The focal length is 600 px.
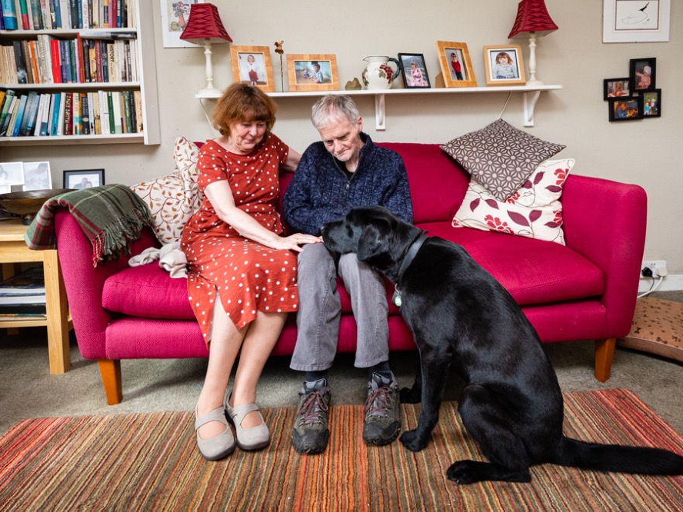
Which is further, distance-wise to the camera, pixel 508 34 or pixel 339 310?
pixel 508 34

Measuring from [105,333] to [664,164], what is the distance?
283cm

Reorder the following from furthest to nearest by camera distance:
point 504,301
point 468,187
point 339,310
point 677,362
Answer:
point 468,187, point 677,362, point 339,310, point 504,301

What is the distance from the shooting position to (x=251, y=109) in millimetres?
1921

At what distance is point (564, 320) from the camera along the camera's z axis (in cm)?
199

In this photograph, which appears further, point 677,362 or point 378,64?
point 378,64

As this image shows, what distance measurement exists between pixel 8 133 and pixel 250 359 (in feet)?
5.64

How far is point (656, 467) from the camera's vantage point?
133 cm

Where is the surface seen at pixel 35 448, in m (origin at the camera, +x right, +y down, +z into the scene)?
(-0.86, 0.54, 1.74)

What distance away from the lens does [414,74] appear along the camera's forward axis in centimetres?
284

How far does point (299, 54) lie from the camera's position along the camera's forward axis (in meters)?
2.81

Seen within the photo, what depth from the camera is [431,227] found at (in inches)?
98.6

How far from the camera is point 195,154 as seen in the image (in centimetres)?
236

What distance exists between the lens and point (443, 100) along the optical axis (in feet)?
9.78

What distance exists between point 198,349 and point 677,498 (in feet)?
4.57

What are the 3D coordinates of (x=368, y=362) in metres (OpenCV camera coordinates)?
(0.08, 0.33, 1.83)

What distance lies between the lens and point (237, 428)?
1.72m

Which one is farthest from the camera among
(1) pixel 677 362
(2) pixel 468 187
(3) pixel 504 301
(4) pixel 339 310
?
(2) pixel 468 187

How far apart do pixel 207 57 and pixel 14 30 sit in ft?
2.71

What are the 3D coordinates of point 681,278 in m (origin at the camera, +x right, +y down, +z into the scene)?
(1.87, 0.13, 3.21)

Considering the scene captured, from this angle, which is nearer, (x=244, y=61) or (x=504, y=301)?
(x=504, y=301)

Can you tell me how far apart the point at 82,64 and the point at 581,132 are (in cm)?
243

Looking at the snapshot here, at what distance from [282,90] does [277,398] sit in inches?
61.0
